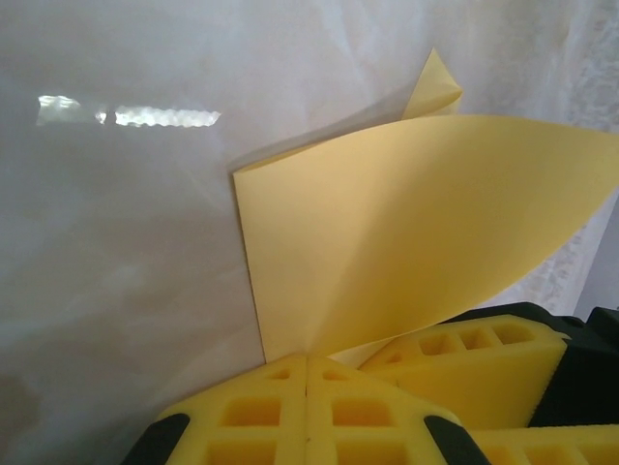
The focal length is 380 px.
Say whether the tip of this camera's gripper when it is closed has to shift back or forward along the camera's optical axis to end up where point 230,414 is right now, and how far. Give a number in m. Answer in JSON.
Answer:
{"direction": "back", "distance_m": 0.025}

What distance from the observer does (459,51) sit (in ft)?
0.33

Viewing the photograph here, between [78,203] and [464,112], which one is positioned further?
[464,112]

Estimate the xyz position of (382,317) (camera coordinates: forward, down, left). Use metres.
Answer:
(0.100, 0.021, -0.021)

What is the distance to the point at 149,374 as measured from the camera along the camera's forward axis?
0.210ft

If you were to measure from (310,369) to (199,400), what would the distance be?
0.080 ft

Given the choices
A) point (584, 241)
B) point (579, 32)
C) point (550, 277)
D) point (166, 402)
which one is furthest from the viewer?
point (584, 241)

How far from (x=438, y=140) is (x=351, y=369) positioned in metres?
0.06

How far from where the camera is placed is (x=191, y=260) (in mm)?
63

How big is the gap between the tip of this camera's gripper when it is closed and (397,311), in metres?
0.03

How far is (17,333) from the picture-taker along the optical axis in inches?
1.88

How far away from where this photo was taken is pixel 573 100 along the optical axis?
0.619 ft

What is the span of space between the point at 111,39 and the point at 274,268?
4.6cm

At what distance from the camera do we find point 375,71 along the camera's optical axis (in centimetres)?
7.9

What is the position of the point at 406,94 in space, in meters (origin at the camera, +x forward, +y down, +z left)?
(0.090, -0.033, -0.024)

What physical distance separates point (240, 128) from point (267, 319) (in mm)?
39

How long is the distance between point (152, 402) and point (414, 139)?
7.6cm

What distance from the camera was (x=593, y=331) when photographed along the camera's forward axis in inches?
4.08

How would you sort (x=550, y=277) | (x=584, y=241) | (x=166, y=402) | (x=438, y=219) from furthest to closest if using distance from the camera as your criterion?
(x=584, y=241)
(x=550, y=277)
(x=438, y=219)
(x=166, y=402)

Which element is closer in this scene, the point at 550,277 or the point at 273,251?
the point at 273,251

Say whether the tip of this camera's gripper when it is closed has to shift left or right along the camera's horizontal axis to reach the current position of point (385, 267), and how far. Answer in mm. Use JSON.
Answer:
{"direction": "right", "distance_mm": 20}

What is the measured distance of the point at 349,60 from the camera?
2.87 inches

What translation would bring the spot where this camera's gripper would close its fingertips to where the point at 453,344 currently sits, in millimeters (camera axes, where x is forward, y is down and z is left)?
(10, -4, -40)

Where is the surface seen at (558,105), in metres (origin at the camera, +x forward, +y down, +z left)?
(0.175, -0.061, -0.119)

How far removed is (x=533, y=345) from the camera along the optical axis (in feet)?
0.32

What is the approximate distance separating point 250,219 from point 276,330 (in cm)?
2.8
